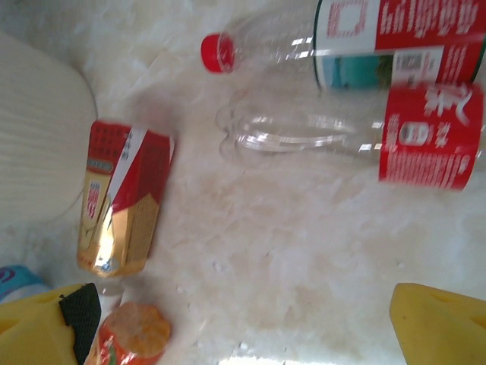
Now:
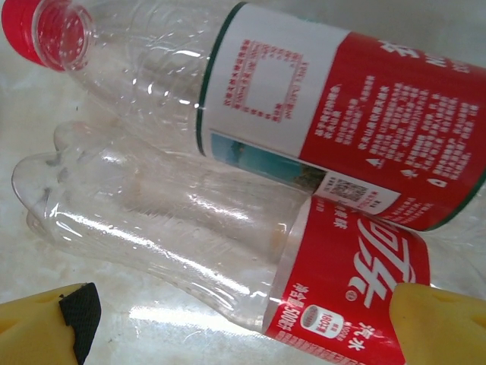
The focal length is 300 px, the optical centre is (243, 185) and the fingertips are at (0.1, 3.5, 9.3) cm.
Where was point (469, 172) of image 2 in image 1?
[481, 15]
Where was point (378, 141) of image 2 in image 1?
[418, 21]
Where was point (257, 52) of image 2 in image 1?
[339, 6]
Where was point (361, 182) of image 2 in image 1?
[416, 49]
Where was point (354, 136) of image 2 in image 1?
[403, 25]
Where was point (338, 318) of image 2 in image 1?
[423, 126]
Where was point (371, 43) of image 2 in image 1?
out of view
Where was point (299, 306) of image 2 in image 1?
[396, 125]
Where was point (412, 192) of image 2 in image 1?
[451, 41]
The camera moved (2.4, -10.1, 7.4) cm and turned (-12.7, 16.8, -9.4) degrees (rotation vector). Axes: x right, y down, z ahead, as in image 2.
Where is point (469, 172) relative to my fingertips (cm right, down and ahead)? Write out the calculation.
Same point in image 1: (481, 15)
Lens distortion: small
Corrected for the turn = (481, 15) rotated by (12.7, -16.8, 9.4) degrees = (409, -8)
Disparity in y = -8 - 172 = -180 px
Pixels from centre = -8 - 185 = -193 px
Depth = (focal length * move down - pixels from centre * move ahead) / disparity = (300 * (-10.1) - (-193) * 7.4) / (-180) = (-3030 - (-1428.2)) / (-180) = -1601.8 / (-180) = 8.9 cm
Right of the camera = (x - centre x) * depth / focal length = (469 - 243) * 8.9 / 300 = 6.7 cm
Down from the camera = (y - centre y) * depth / focal length = (172 - 185) * 8.9 / 300 = -0.4 cm
Offset = (right, down, depth) - fingertips = (6.7, -0.4, 8.9) - (0.1, 3.5, 9.3) = (6.6, -3.9, -0.4) cm
Between the fingers? no
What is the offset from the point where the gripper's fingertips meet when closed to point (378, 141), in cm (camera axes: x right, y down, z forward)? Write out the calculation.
Same point in image 1: (418, 21)
Lens distortion: small
Corrected for the turn = (418, 21) rotated by (12.7, -16.8, 9.4) degrees = (359, -21)
Disparity in y = -21 - 141 = -162 px
Pixels from centre = -21 - 185 = -206 px
Depth = (focal length * move down - pixels from centre * move ahead) / disparity = (300 * (-10.1) - (-206) * 7.4) / (-162) = (-3030 - (-1524.4)) / (-162) = -1505.6 / (-162) = 9.3 cm
Right of the camera = (x - centre x) * depth / focal length = (378 - 243) * 9.3 / 300 = 4.2 cm
Down from the camera = (y - centre y) * depth / focal length = (141 - 185) * 9.3 / 300 = -1.4 cm
Offset = (right, down, depth) - fingertips = (4.2, -1.4, 9.3) - (0.1, 3.5, 9.3) = (4.1, -4.9, 0.0) cm
Between the fingers? no
